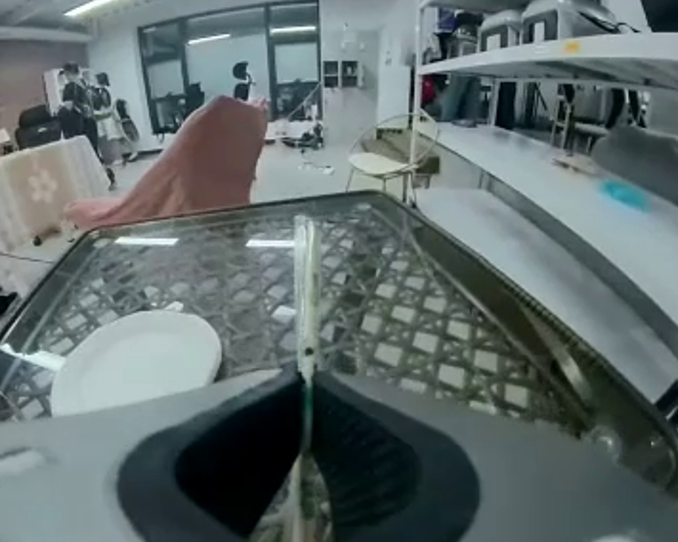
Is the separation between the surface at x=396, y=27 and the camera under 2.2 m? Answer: no
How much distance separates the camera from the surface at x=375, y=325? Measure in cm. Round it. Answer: Close to 30 cm.
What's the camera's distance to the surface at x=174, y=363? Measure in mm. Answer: Roughly 227 mm.
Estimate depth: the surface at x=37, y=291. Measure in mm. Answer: 279 mm, roughly.
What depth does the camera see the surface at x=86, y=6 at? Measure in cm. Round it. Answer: Somewhere near 229 cm.
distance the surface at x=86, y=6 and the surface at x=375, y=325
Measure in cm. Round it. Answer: 583 cm
